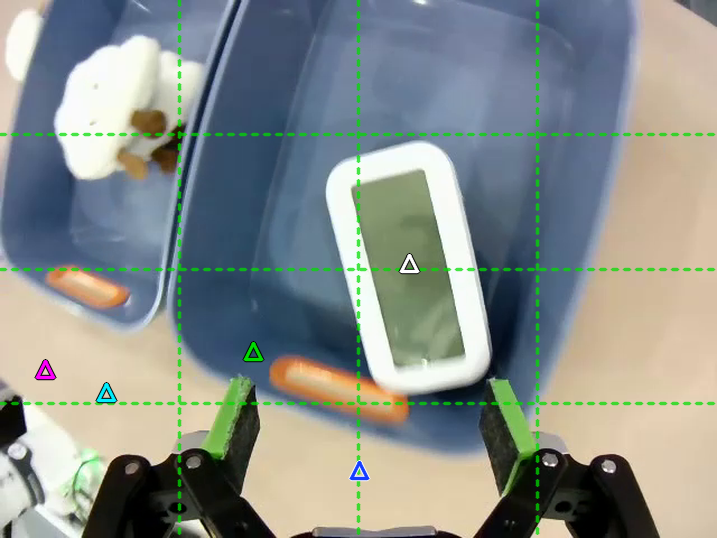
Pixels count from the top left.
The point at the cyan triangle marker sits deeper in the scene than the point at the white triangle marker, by 14.6 centimetres.
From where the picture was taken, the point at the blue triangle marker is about 31.1 centimetres away.
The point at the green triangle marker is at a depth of 24.6 centimetres.
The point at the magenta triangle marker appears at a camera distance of 38.3 centimetres.
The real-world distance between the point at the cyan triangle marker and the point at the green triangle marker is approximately 24.4 centimetres.
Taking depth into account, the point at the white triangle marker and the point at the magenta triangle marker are 46.2 centimetres apart.
